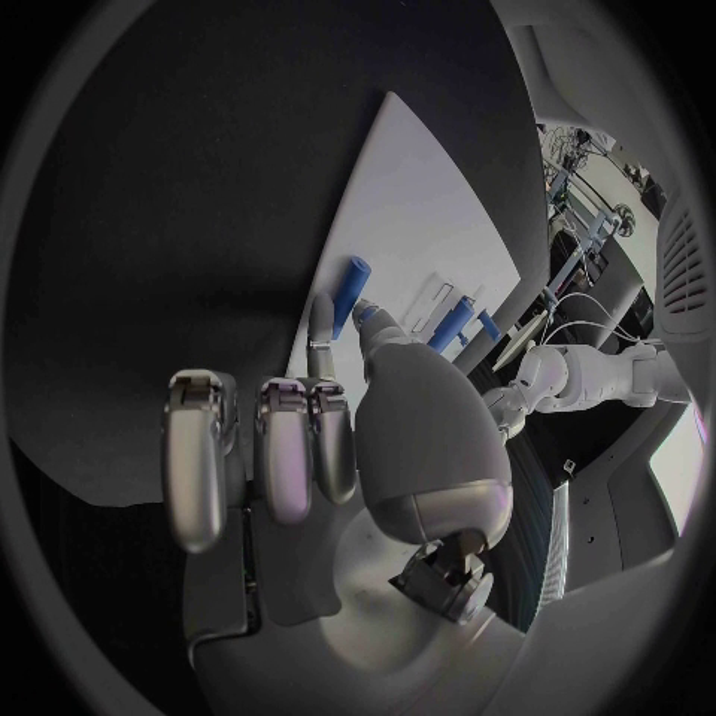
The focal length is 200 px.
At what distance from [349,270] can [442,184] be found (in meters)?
0.081

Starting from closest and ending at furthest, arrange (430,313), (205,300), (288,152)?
(288,152) → (205,300) → (430,313)

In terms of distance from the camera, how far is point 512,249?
0.215 m

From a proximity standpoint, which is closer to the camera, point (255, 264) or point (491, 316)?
point (255, 264)

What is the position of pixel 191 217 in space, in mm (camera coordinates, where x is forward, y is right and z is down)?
(64, -72, -50)

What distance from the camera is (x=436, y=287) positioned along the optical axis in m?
0.186

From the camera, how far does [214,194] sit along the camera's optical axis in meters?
0.064

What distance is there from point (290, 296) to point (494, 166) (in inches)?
7.30

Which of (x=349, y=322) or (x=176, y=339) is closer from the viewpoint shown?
(x=176, y=339)

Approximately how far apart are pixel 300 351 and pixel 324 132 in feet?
0.396

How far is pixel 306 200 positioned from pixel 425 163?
7.4cm

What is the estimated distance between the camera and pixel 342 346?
0.583 ft

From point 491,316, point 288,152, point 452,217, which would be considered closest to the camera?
point 288,152

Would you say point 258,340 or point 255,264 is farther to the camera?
point 258,340

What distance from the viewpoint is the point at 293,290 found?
12.0cm

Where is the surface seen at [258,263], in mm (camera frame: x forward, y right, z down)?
(98, -51, -41)

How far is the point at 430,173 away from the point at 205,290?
144mm

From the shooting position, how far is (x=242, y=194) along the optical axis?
2.80 inches

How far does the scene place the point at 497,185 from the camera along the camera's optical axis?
0.129 m

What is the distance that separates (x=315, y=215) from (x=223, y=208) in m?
0.047

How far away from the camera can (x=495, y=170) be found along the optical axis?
11.7 cm

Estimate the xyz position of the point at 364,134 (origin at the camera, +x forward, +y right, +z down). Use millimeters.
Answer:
(76, 6, -87)

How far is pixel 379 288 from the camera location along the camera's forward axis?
151 millimetres
